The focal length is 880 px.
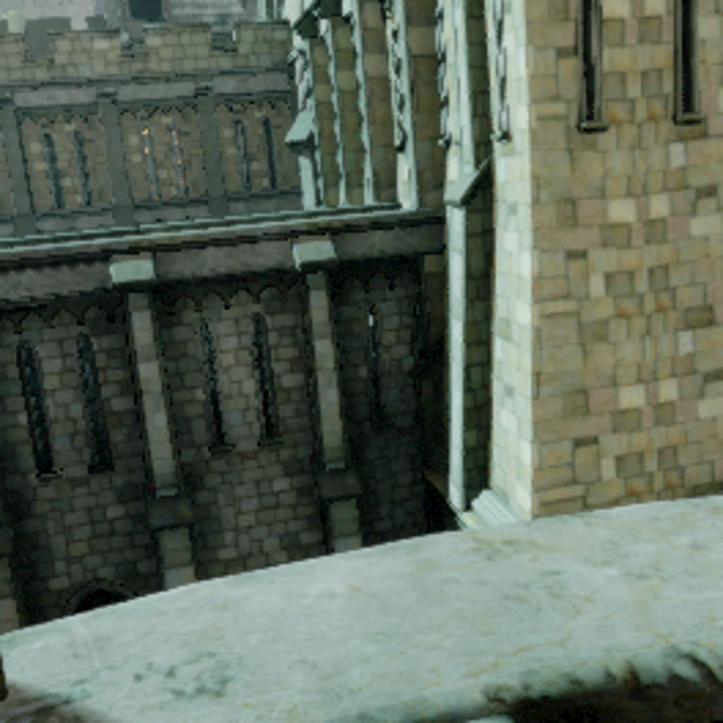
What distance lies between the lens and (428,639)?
1971 millimetres

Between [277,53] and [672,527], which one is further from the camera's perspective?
[277,53]

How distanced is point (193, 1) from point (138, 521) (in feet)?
123

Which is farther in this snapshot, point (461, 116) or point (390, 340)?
point (390, 340)

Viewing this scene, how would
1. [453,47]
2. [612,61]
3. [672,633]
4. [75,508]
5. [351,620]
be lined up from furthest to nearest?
[75,508] → [453,47] → [612,61] → [351,620] → [672,633]

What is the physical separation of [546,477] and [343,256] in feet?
19.3

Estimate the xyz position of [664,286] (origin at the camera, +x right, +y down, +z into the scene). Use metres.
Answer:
(4.73, -1.17, 13.57)

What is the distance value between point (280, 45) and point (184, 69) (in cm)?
340

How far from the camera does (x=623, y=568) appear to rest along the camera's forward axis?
7.26 feet

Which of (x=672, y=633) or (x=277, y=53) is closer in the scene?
(x=672, y=633)

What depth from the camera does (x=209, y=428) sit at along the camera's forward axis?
16997mm

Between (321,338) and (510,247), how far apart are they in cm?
444

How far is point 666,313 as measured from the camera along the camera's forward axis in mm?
13640

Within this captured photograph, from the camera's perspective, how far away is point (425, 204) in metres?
16.9

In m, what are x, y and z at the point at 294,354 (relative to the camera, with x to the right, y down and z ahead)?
(-1.29, -0.12, 17.09)

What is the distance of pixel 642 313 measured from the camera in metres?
13.5

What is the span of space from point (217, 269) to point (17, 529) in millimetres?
6170

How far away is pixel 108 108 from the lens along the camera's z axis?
1172 inches

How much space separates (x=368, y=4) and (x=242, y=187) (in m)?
12.8

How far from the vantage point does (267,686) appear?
1.85 meters

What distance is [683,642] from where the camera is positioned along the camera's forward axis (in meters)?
1.86

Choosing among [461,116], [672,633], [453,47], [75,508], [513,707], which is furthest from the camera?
[75,508]

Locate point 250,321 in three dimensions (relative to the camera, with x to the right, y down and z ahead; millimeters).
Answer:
(-2096, -744, 16765)
